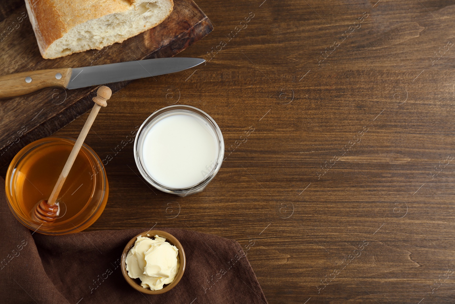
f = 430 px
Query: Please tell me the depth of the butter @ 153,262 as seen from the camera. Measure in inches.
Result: I'd say 15.9 in.
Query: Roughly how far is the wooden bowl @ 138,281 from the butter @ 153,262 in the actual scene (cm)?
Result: That's roughly 3.8 cm.
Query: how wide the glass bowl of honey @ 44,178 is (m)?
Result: 0.105 m wide.
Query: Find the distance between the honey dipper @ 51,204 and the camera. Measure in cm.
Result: I'd estimate 42.0 cm.
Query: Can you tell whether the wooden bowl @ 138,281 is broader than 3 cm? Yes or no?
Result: yes
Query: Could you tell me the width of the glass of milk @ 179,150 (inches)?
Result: It measures about 3.5 in.
